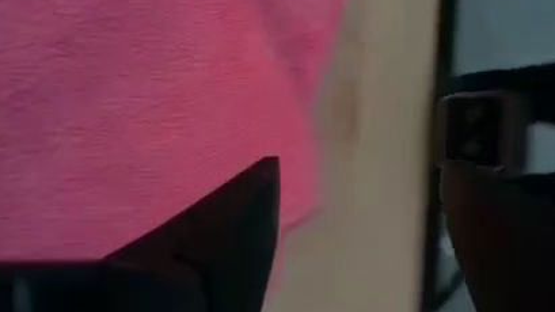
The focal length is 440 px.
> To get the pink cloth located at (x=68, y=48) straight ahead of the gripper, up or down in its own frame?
up
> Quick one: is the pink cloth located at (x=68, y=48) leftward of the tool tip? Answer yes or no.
yes
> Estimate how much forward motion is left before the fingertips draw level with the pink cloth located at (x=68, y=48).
5.4 cm
